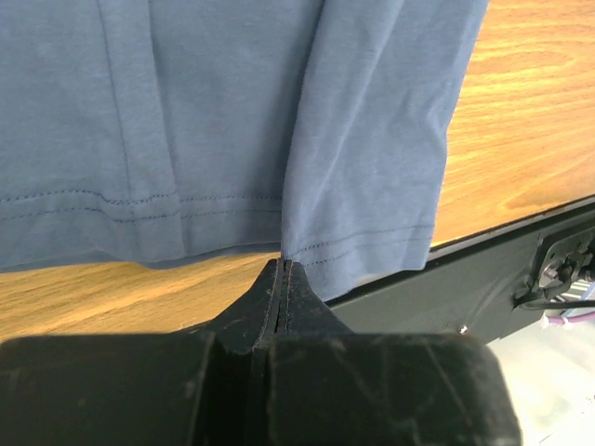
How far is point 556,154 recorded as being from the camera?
25.9cm

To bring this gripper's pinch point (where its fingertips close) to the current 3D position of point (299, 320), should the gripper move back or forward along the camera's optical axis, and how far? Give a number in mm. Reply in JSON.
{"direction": "back", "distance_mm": 64}

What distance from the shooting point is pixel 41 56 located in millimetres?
105

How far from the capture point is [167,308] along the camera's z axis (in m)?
0.168

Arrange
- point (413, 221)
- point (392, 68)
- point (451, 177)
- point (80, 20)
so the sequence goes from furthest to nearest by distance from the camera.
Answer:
point (451, 177) → point (413, 221) → point (392, 68) → point (80, 20)

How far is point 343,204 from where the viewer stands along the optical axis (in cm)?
17.5

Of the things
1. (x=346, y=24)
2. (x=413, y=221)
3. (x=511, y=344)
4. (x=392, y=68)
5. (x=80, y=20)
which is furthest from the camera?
(x=511, y=344)

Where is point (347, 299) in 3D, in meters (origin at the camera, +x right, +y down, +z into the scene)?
(0.029, 0.045, 0.227)

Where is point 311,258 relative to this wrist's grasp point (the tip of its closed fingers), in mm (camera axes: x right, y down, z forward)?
(12, -2, 25)

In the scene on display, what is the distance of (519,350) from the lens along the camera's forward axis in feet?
1.317

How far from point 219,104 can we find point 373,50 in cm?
6.6

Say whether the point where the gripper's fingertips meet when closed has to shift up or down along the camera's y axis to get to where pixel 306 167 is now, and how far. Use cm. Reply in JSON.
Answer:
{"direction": "up", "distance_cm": 4.2}

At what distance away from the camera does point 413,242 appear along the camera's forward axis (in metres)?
0.199

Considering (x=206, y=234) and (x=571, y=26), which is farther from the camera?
(x=571, y=26)

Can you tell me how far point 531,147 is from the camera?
24.1 centimetres

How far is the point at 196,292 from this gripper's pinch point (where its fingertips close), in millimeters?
50

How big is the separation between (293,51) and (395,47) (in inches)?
1.81

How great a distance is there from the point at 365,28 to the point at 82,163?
0.116m

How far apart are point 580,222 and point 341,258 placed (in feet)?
0.893

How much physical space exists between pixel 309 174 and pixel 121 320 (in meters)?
0.105

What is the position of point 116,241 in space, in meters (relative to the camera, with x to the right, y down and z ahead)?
(-0.069, 0.005, 0.136)

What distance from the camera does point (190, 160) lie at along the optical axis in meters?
0.142

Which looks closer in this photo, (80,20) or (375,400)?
(375,400)

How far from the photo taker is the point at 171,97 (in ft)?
0.421

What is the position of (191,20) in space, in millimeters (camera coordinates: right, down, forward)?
(-36, -68, 119)

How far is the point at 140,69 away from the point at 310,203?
84mm
